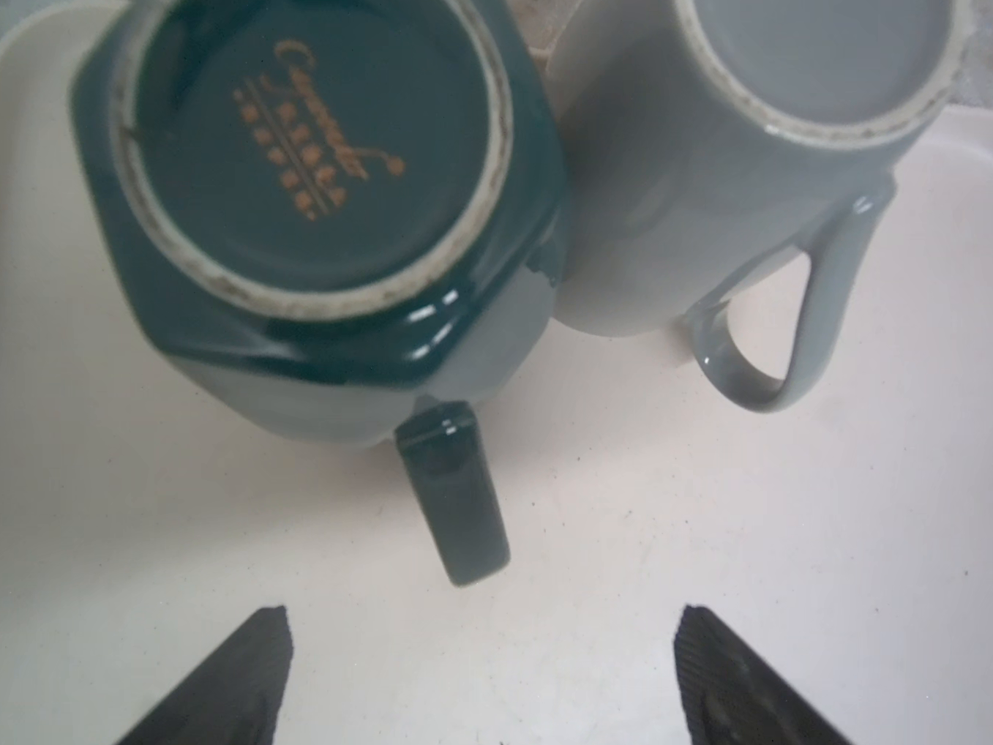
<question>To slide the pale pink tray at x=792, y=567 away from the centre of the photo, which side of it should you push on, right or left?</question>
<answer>Left.</answer>
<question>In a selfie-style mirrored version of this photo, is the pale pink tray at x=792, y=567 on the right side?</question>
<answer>No.</answer>
